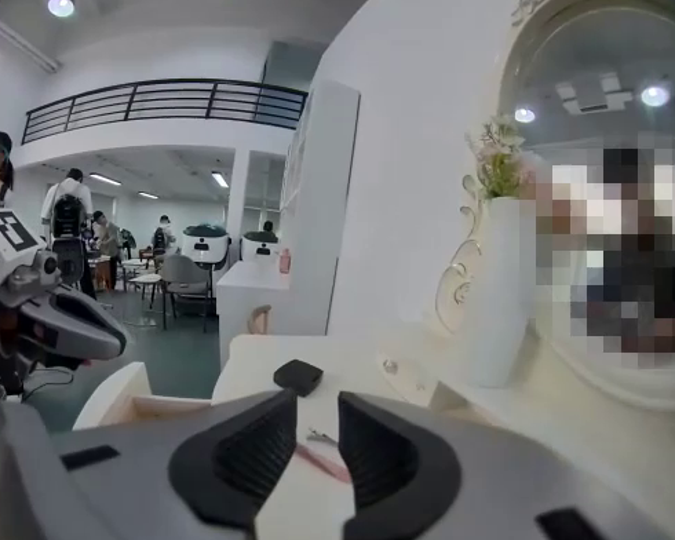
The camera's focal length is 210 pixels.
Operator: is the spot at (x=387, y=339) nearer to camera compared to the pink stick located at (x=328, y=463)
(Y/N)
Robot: N.
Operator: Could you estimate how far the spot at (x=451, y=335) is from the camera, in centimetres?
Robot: Its depth is about 35.6 cm.
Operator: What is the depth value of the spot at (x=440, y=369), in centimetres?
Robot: Close to 26.0 cm.
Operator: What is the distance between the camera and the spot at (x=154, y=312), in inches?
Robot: About 75.6 in.
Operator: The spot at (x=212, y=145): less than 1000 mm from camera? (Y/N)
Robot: N.
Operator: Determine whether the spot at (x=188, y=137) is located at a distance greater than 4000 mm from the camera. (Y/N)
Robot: N.
